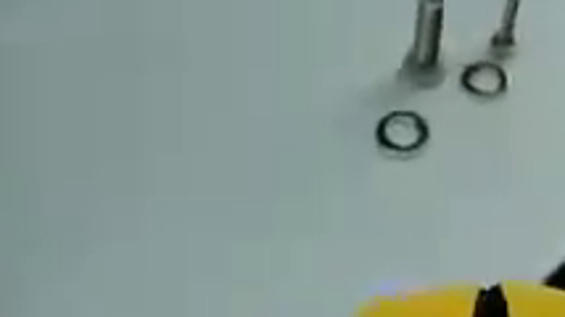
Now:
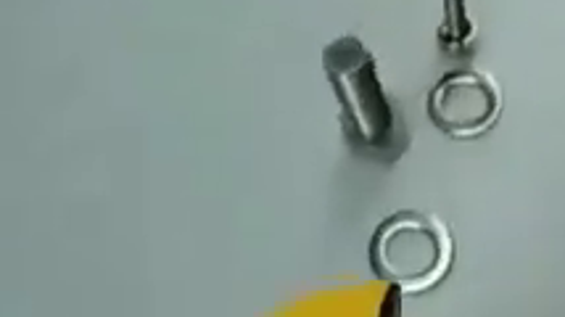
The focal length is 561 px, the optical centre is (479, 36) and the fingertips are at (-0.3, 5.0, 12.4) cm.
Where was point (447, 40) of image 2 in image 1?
[495, 42]
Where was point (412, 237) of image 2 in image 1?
[409, 127]
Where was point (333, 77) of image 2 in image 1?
[421, 5]
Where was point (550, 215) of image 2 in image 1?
[500, 163]
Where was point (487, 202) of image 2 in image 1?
[469, 137]
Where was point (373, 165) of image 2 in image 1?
[409, 83]
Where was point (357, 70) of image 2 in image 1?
[435, 9]
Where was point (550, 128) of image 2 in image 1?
[534, 121]
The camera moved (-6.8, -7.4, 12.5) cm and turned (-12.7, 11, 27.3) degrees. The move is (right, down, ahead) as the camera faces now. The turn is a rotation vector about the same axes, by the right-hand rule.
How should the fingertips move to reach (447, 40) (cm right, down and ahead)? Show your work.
Match in image 1: (495, 42)
Lens distortion: small
Corrected for the turn = (495, 42) rotated by (12.7, -11, -27.3) degrees = (360, -63)
Disparity in y = -63 - 40 = -103 px
Pixels from centre = -63 - 36 = -99 px
Depth = (focal length * move down - pixels from centre * move ahead) / disparity = (561 * (-7.4) - (-99) * 12.5) / (-103) = (-4151.4 - (-1237.5)) / (-103) = -2913.9 / (-103) = 28.3 cm
Right of the camera = (x - centre x) * depth / focal length = (447 - 479) * 28.3 / 561 = -1.6 cm
Down from the camera = (y - centre y) * depth / focal length = (40 - 36) * 28.3 / 561 = 0.2 cm
From the fingertips = (right, down, depth) - fingertips = (-1.6, 0.2, 28.3) - (-0.3, 5.0, 12.4) = (-1.3, -4.8, 15.9) cm
Is that point where the fingertips would close? no
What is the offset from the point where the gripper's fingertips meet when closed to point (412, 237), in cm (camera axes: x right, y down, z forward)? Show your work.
Match in image 1: (409, 127)
Lens distortion: small
Corrected for the turn = (409, 127) rotated by (12.7, -11, -27.3) degrees = (324, 55)
Disparity in y = 55 - 237 = -182 px
Pixels from centre = 55 - 36 = 19 px
Depth = (focal length * move down - pixels from centre * move ahead) / disparity = (561 * (-7.4) - 19 * 12.5) / (-182) = (-4151.4 - 237.5) / (-182) = -4388.9 / (-182) = 24.1 cm
Right of the camera ~ -3.0 cm
Down from the camera ~ 9.1 cm
From the fingertips = (right, down, depth) - fingertips = (-3.0, 9.1, 24.1) - (-0.3, 5.0, 12.4) = (-2.7, 4.1, 11.7) cm
Is that point where the fingertips would close? no
